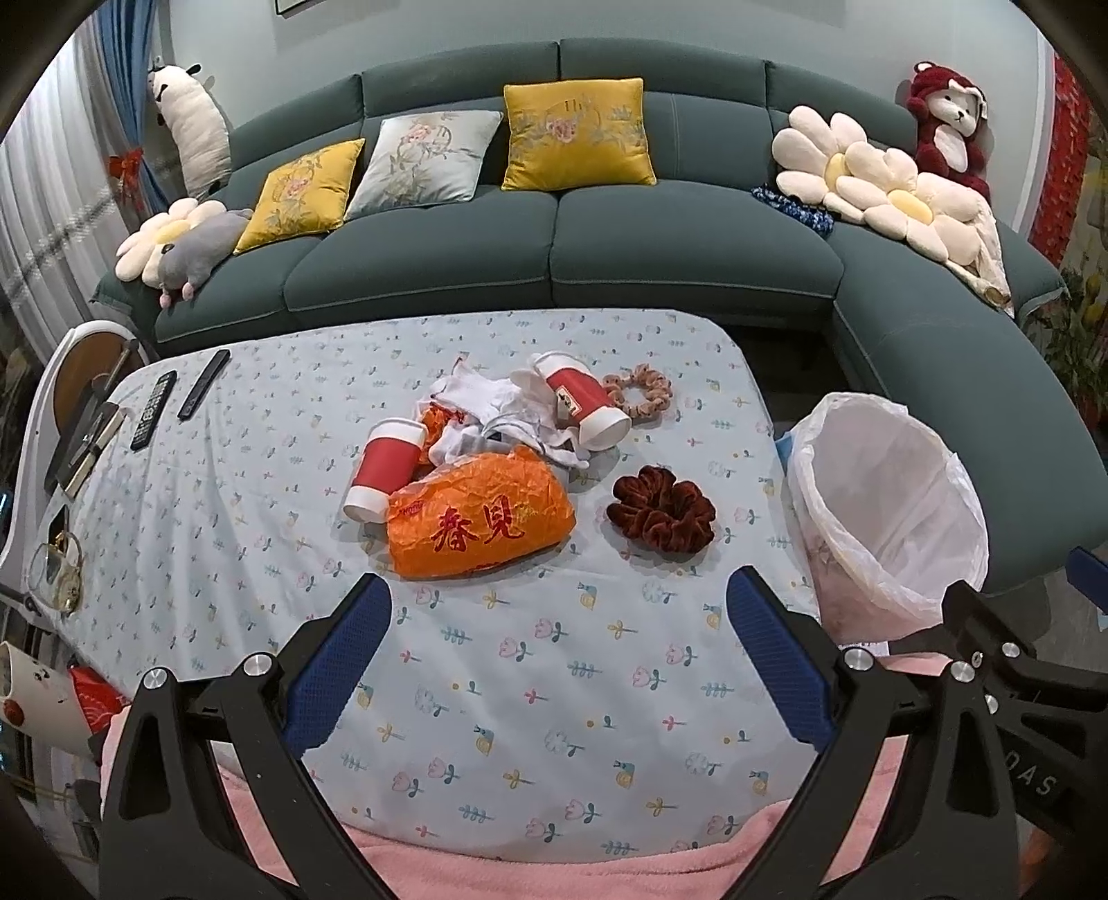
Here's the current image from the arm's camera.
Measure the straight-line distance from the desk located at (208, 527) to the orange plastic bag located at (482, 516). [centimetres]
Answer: I get 33.8 cm.
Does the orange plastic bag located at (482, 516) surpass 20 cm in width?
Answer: no
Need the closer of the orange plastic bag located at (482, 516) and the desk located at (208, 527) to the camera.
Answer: The orange plastic bag is closer to the camera.
